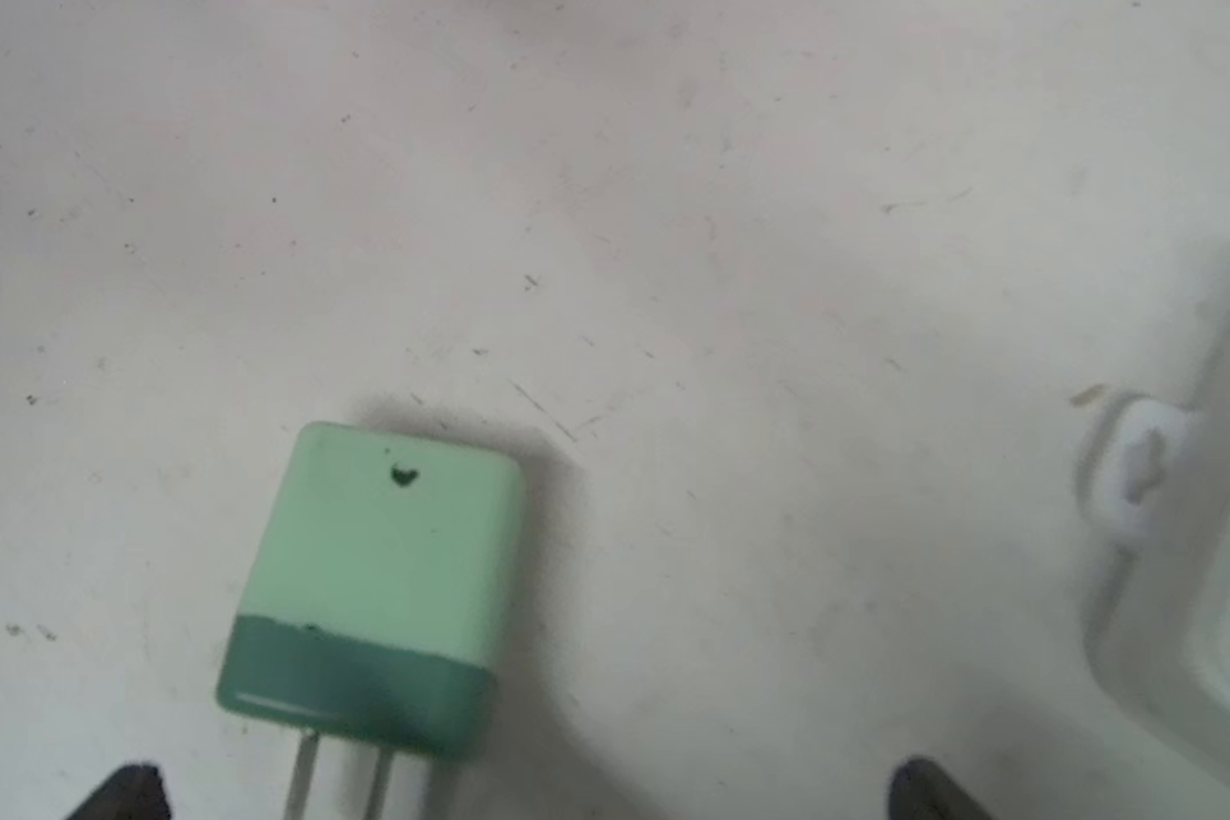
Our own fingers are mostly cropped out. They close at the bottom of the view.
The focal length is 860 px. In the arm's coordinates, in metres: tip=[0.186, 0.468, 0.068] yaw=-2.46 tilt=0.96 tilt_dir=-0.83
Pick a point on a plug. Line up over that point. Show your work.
Plug: pixel (367, 630)
Spot straight below the gripper: (550, 802)
Gap right in the image ≈ -0.025 m
Gap up in the image ≈ 0.022 m
Image right, in the arm's axes = (cos(yaw), sin(yaw)) = (cos(-2.46), sin(-2.46)) = (-0.777, -0.630)
Image up, in the arm's axes = (-sin(yaw), cos(yaw)) = (0.630, -0.777)
Move = gap right × image right + gap up × image up = -0.025 × (-0.777, -0.630) + 0.022 × (0.630, -0.777) = (0.033, -0.001) m
Goal = tip + move = (0.186, 0.468) + (0.033, -0.001) = (0.219, 0.467) m
Length of the move = √(0.033² + (-0.001)²) = 0.033 m
Already lined up (within 0.02 m)? 0.033 ≥ 0.02, so no
